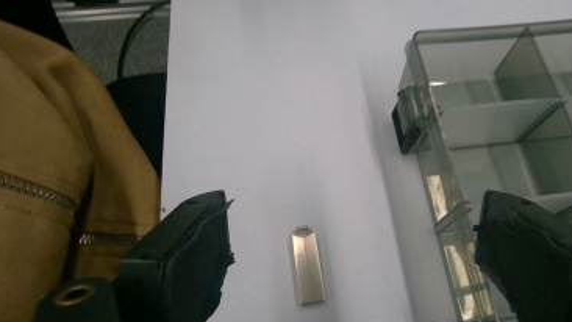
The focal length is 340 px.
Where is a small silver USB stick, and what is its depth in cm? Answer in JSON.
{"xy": [308, 266], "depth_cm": 16.7}
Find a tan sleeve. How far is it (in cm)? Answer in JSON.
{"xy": [41, 157], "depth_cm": 17.7}
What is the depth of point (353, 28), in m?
0.233
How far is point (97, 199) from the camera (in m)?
0.219
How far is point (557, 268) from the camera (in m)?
0.062
